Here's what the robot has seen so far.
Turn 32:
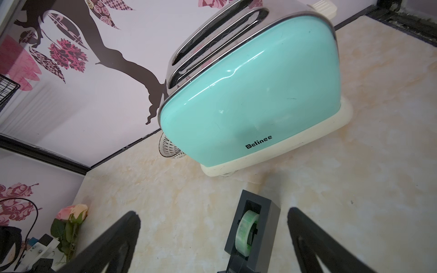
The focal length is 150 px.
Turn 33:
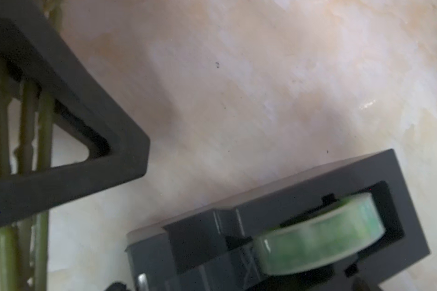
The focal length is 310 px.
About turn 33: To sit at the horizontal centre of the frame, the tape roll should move left.
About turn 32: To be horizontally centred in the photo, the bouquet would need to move right.
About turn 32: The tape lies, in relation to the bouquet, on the right side of it in the image.
